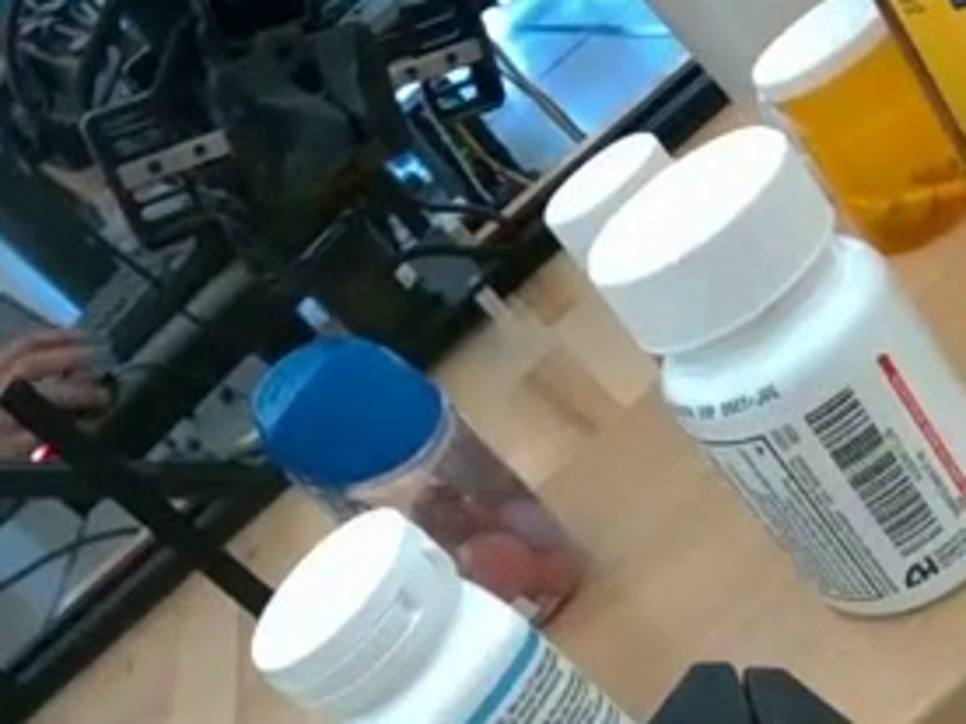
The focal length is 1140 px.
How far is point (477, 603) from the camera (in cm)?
21.6
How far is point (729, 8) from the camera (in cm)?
46.0
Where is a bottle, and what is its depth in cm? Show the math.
Position in the image: (817, 396)
Endpoints: (669, 170), (948, 589)
Size in pixels = √((948 - 669)² + (589 - 170)²) = 503 px
True size ≈ 10.2 cm
Depth = focal length × true size / size in pixels = 1140 × 10.2 / 503 = 23.1 cm
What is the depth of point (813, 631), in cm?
25.3
